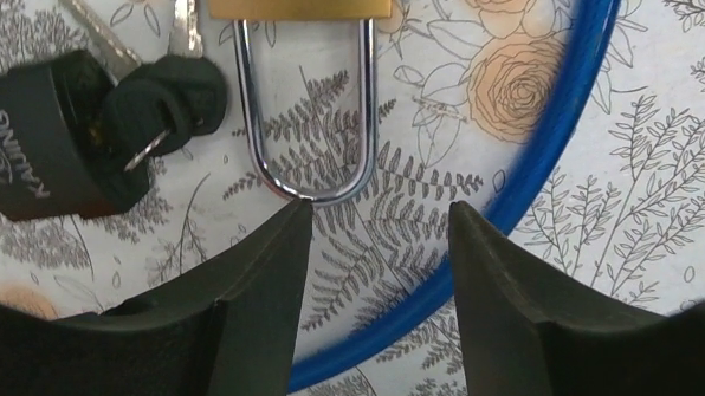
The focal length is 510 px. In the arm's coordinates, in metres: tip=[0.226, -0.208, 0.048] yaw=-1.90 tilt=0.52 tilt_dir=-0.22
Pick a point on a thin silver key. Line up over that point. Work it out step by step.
Thin silver key: pixel (185, 36)
Where the gripper would land: (389, 156)
Gap right in the picture: about -0.070 m
Gap up in the picture: about 0.044 m
Picture right, in the arm's axes = (cos(yaw), sin(yaw)) = (cos(-1.90), sin(-1.90)) = (-0.323, -0.946)
Picture up, in the arm's axes = (-sin(yaw), cos(yaw)) = (0.946, -0.323)
Move = gap right * picture right + gap up * picture up = -0.070 * (-0.323, -0.946) + 0.044 * (0.946, -0.323) = (0.064, 0.052) m
Target = tip + move = (0.226, -0.208) + (0.064, 0.052) = (0.290, -0.156) m
Distance to move = sqrt(0.064^2 + 0.052^2) = 0.082 m
Lined up to begin with (within 0.02 m)? 0.082 >= 0.02, so no
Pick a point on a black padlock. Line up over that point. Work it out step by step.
Black padlock: pixel (41, 162)
Where the gripper would land: (389, 156)
Gap right in the picture: about -0.112 m
Gap up in the picture: about 0.006 m
Picture right, in the arm's axes = (cos(yaw), sin(yaw)) = (cos(-1.90), sin(-1.90)) = (-0.323, -0.946)
Picture up, in the arm's axes = (-sin(yaw), cos(yaw)) = (0.946, -0.323)
Move = gap right * picture right + gap up * picture up = -0.112 * (-0.323, -0.946) + 0.006 * (0.946, -0.323) = (0.042, 0.104) m
Target = tip + move = (0.226, -0.208) + (0.042, 0.104) = (0.268, -0.104) m
Distance to move = sqrt(0.042^2 + 0.104^2) = 0.112 m
Lined up to begin with (within 0.02 m)? 0.112 >= 0.02, so no
